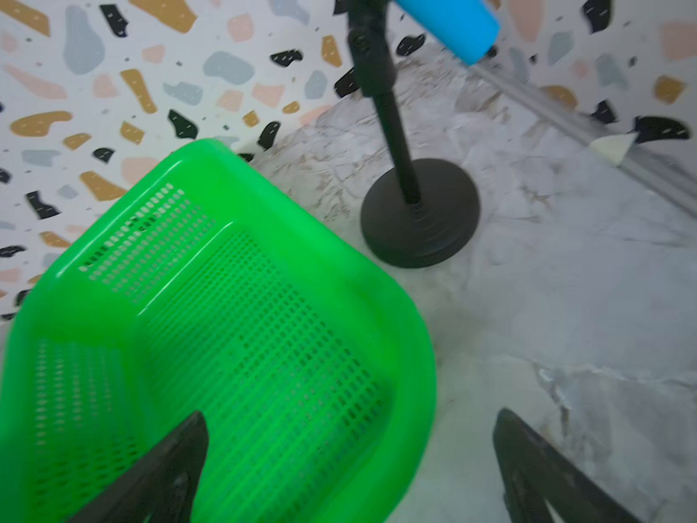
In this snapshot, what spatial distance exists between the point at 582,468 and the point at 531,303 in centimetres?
9.4

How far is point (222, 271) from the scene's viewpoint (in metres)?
0.351

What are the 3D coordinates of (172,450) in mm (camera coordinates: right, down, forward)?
(-46, 46, 77)

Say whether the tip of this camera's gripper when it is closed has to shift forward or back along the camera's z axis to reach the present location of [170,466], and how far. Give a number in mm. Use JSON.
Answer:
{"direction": "back", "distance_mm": 19}

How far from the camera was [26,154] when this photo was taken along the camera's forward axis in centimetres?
37.9

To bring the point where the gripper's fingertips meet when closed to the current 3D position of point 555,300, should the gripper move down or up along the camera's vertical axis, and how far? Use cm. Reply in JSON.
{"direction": "up", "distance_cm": 2.4}

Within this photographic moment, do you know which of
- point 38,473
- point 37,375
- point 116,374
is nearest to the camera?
point 38,473

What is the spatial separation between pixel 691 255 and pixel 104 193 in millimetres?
650

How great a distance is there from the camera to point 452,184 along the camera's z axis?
270 millimetres

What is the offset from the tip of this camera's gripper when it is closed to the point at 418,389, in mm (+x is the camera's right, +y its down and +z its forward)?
(32, 4, 37)

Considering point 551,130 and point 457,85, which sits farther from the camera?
point 457,85

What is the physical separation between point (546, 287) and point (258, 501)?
0.847ft

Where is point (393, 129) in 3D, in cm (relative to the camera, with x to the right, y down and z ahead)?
(3.2, -8.9, 21.0)

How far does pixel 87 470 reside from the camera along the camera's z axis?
0.789 ft

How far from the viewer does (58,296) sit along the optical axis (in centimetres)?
31.3

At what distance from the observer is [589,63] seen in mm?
295

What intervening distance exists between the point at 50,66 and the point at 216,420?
1.336 feet

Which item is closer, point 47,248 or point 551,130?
point 551,130

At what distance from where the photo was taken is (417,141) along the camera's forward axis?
0.336 meters

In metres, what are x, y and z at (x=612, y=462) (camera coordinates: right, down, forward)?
(0.146, 0.104, 0.161)

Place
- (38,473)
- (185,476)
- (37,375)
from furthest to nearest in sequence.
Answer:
(37,375)
(38,473)
(185,476)

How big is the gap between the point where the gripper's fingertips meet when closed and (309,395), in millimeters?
156

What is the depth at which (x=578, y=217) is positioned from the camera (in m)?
0.229

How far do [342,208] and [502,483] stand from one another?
26.0cm

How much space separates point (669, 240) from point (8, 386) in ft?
1.710

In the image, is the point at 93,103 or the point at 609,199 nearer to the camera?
the point at 609,199

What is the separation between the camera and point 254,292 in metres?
0.312
